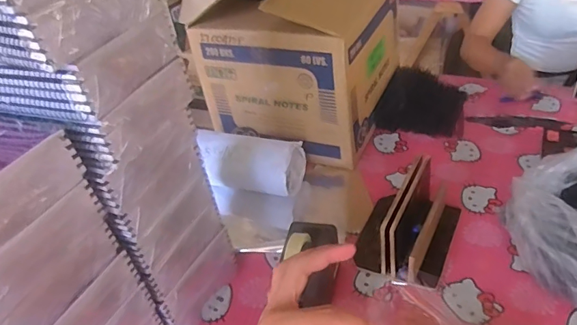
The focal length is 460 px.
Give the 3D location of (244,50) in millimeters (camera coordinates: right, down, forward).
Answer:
(-85, -226, 953)

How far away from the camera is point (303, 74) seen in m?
0.906

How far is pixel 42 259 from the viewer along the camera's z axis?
47.2cm

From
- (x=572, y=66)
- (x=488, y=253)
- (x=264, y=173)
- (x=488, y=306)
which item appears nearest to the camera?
(x=488, y=306)

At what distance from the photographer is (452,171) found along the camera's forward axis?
944 millimetres

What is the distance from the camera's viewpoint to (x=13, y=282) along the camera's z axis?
448 millimetres

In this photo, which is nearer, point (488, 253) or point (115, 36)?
point (115, 36)

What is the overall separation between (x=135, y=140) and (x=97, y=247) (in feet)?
0.411

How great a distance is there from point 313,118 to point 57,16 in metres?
0.586

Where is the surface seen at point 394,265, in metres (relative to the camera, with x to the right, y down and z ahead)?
(0.172, 0.165, 0.721)

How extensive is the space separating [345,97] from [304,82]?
8.8 centimetres

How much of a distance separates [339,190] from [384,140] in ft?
0.591

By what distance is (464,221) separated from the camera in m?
0.817

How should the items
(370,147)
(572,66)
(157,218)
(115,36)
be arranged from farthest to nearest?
1. (572,66)
2. (370,147)
3. (157,218)
4. (115,36)

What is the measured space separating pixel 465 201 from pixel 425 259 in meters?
0.177

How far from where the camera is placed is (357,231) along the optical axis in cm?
85.5

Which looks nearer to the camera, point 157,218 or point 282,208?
point 157,218

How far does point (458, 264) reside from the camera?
0.744 meters

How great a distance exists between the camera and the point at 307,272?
37.8 cm

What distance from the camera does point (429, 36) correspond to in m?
2.456

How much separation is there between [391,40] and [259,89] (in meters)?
0.393

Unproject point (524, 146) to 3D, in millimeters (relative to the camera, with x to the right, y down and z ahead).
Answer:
(524, -36, 966)

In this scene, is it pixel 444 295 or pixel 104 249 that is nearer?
pixel 104 249
